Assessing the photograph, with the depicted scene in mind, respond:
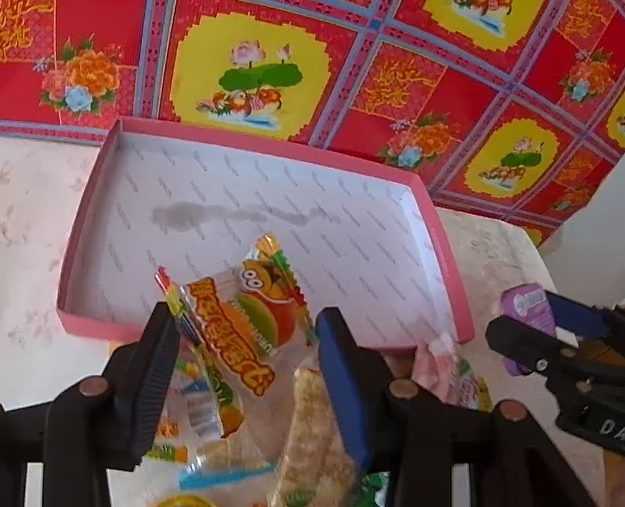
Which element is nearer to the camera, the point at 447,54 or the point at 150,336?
the point at 150,336

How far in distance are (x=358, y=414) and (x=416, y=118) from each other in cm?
28.7

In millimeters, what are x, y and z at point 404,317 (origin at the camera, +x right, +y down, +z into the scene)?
(74, 51, 293)

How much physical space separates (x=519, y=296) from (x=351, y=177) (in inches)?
7.99

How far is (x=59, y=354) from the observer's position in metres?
0.177

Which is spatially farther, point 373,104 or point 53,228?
point 373,104

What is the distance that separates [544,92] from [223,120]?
30.3 centimetres

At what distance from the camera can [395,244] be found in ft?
1.098

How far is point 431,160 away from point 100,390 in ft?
1.149

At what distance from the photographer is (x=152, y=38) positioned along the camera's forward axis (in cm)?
21.0

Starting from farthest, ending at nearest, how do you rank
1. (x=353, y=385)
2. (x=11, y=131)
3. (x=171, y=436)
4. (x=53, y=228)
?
(x=11, y=131) → (x=53, y=228) → (x=171, y=436) → (x=353, y=385)

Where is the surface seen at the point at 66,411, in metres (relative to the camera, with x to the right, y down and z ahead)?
(-0.049, 0.035, 0.062)

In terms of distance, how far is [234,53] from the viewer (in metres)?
0.234

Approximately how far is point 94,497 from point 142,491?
14.9 centimetres

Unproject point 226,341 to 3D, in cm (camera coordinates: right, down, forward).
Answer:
(-2.4, 2.5, 10.3)

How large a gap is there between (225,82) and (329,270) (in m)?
0.161

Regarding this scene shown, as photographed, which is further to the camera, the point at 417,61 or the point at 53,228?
the point at 417,61

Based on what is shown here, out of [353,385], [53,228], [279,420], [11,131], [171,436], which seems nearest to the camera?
[353,385]

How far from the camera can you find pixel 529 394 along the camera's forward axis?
0.968 feet

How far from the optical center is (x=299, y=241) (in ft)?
0.963

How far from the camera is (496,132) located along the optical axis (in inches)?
13.07

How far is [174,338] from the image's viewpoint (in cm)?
10.6

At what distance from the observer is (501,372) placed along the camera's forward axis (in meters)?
0.301
